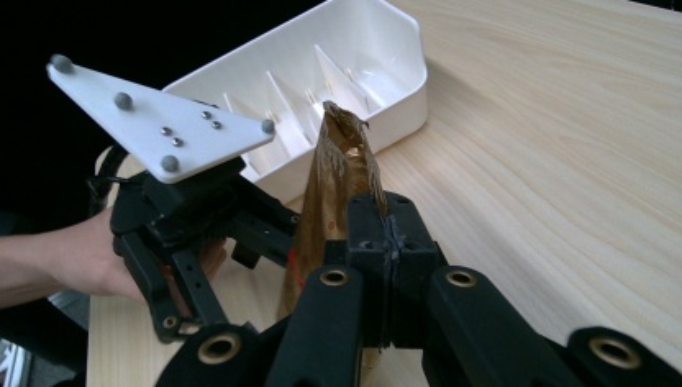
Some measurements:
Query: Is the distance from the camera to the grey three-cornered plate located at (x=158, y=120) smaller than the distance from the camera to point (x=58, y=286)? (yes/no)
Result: Yes
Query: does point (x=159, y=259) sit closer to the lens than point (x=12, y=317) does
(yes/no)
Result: Yes
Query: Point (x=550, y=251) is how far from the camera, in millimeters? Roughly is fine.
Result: 230
